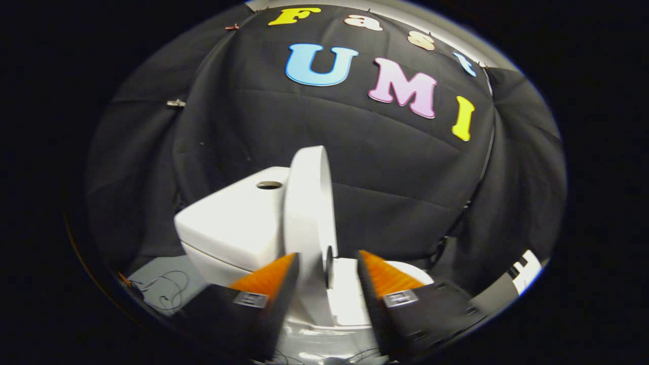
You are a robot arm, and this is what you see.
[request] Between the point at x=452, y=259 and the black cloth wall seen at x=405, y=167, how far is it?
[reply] 103.1 cm
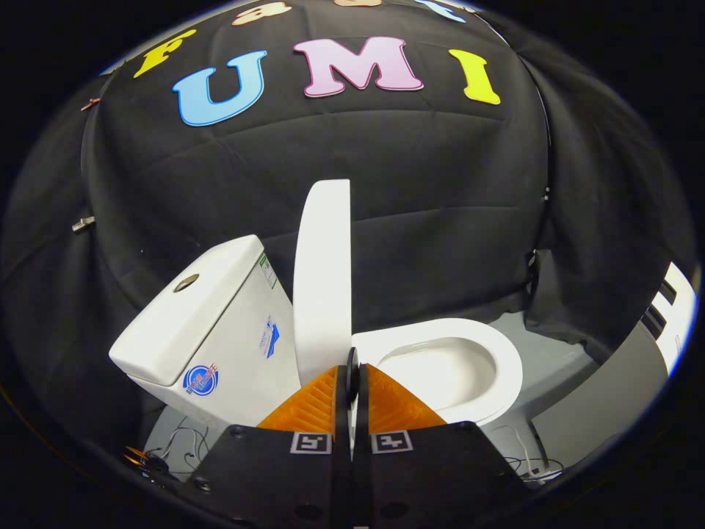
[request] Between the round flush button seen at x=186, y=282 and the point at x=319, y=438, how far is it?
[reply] 35.2 cm
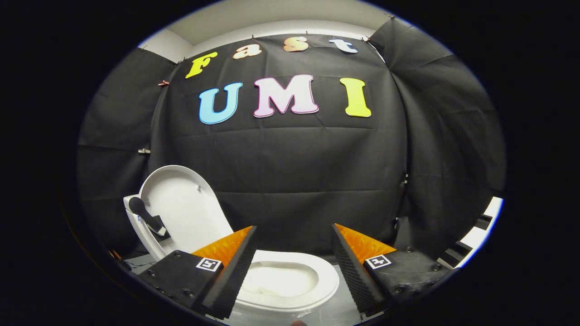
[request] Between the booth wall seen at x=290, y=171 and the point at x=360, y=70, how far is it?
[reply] 94.0 cm
